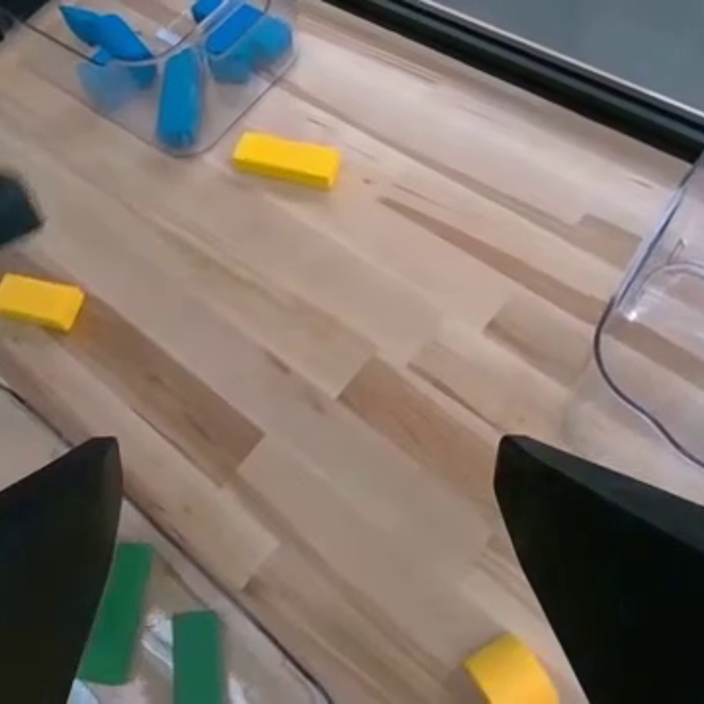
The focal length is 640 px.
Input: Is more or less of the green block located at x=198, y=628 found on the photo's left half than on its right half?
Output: More.
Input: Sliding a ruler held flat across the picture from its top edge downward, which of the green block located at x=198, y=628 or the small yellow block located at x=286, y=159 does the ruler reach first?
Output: The small yellow block.
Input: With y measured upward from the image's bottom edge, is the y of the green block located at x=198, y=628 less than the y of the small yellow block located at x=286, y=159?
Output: Yes.
